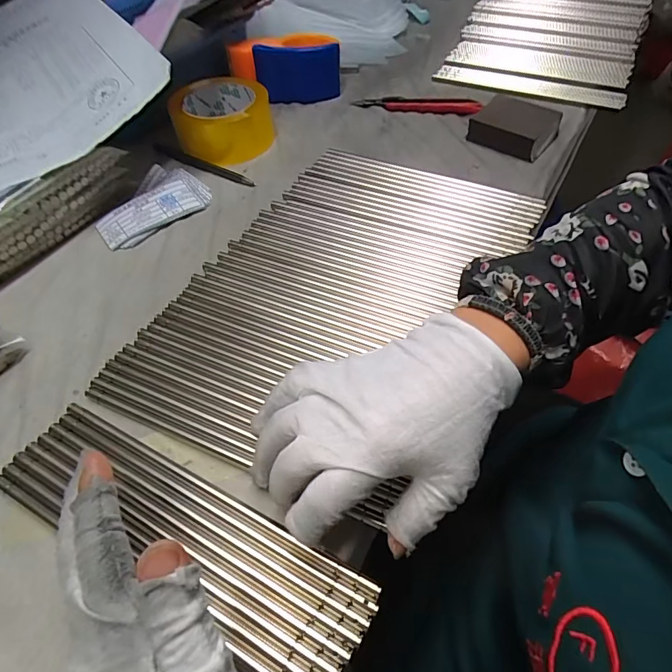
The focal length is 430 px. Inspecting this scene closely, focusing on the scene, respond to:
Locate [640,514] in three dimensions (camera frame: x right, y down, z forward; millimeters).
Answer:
(115, 67, 160)

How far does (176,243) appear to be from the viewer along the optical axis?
386mm

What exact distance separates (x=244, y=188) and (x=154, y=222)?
0.311 feet

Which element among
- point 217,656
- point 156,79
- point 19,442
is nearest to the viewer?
point 217,656

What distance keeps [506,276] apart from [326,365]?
113 millimetres

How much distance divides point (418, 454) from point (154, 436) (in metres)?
0.18

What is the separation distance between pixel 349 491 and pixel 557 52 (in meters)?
0.68

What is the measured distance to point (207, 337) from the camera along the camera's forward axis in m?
0.32

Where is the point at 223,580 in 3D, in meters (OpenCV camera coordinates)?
(-0.060, 0.130, 0.226)

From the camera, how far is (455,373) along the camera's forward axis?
0.21m

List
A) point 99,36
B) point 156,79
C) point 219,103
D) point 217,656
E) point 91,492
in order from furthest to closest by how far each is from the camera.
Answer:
point 219,103 > point 99,36 > point 156,79 > point 91,492 > point 217,656

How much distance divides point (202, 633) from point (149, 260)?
305mm

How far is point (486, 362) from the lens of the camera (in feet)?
0.70

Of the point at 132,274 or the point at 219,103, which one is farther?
the point at 219,103

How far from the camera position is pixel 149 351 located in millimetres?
315

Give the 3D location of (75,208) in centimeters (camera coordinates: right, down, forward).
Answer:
(-24.0, -11.7, 39.1)

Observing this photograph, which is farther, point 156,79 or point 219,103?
point 219,103

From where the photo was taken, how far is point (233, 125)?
440mm

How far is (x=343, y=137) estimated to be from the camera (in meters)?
0.47

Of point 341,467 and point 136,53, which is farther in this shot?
point 136,53

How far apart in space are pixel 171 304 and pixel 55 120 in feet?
0.70

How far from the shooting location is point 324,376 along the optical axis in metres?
0.23

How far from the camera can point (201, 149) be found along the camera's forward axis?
0.46 meters
